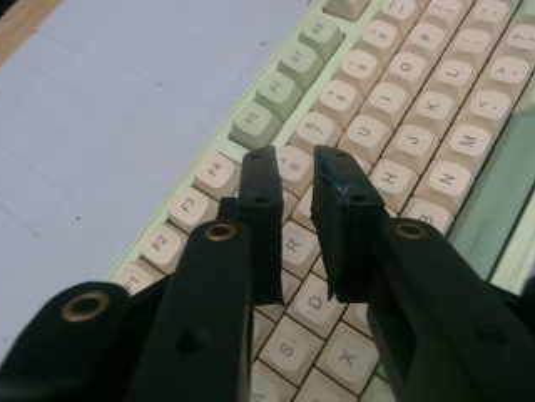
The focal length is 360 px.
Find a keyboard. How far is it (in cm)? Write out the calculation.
Pixel: (457, 89)
Edges: (262, 68), (530, 269)
Size in pixels = √((530 − 262)² + (269 − 68)²) = 335 px
Physical size ≈ 13.8 cm
Depth = focal length × physical size ÷ size in pixels = 360 × 13.8 ÷ 335 = 14.8 cm
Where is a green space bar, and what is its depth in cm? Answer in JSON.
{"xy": [484, 225], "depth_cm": 13.0}
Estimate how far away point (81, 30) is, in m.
0.28
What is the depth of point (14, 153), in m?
0.25
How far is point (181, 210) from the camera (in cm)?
15.0
